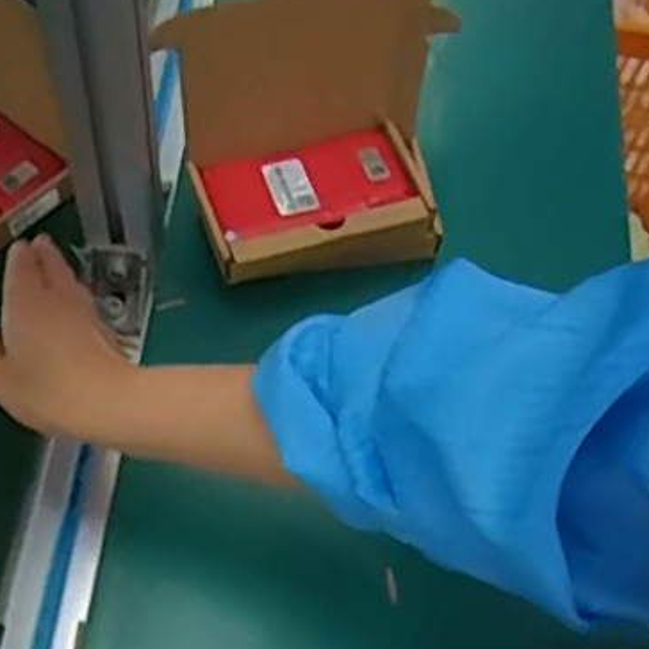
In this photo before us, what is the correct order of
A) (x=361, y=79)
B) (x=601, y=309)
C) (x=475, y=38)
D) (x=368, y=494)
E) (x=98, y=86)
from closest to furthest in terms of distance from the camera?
(x=601, y=309) < (x=368, y=494) < (x=98, y=86) < (x=361, y=79) < (x=475, y=38)

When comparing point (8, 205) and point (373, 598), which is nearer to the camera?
point (373, 598)

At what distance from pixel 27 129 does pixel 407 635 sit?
15.96 inches

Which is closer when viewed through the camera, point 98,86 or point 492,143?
point 98,86

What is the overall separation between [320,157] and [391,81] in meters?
0.07

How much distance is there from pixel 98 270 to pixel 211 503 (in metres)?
0.16

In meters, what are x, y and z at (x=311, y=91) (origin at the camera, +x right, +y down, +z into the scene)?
(-0.009, -0.152, 0.680)

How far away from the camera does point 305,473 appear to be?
0.41 m

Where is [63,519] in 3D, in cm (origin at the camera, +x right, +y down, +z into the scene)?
(-14.1, 10.5, 55.2)

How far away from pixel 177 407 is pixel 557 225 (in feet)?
1.70

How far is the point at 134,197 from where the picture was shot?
22.82 inches

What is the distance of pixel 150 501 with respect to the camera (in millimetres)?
561

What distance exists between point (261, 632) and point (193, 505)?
3.02 inches

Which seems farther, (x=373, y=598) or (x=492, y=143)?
(x=492, y=143)

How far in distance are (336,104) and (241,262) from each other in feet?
0.49

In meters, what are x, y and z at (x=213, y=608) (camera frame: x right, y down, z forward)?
(-0.058, 0.149, 0.537)

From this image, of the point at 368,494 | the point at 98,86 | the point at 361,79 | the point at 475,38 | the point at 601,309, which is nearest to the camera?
the point at 601,309

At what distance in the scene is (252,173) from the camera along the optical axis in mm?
640

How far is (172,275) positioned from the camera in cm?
66.0

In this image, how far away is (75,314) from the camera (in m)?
0.52

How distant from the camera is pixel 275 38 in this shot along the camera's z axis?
2.141ft

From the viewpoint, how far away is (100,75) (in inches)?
19.61

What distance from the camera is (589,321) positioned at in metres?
0.34
